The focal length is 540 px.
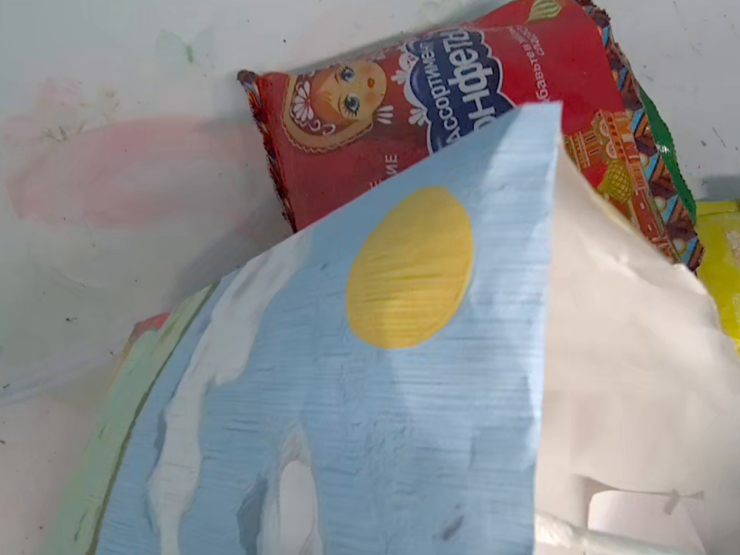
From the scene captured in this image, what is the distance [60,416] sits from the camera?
348mm

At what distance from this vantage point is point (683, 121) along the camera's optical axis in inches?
17.16

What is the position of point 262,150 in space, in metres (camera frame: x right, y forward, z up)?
(-0.075, 0.418, 0.079)

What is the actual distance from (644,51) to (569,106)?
17.7 cm

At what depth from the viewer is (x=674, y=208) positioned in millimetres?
321

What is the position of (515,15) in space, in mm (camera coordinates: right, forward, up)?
(99, 389, 157)

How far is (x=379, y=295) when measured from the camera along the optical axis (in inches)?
4.63

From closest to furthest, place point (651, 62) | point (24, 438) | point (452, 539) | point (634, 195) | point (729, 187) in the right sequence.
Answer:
1. point (452, 539)
2. point (634, 195)
3. point (24, 438)
4. point (729, 187)
5. point (651, 62)

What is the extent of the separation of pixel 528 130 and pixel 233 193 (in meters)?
0.318

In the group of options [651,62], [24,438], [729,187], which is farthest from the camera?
[651,62]

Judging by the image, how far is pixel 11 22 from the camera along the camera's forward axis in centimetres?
45.4

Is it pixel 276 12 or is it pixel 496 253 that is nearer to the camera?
pixel 496 253

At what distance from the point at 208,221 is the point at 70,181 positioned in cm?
9.5

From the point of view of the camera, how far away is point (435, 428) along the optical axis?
0.096 metres

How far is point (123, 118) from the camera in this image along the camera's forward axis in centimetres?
42.6

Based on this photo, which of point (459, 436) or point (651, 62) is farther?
point (651, 62)

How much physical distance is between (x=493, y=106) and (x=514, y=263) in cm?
25.9

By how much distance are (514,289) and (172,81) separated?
1.308 ft

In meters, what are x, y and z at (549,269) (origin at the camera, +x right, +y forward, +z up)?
(0.033, 0.098, 0.001)

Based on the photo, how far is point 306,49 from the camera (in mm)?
451

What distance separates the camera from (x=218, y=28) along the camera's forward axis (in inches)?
17.95

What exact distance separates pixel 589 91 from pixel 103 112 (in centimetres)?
32.9

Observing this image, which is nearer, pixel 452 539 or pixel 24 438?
pixel 452 539
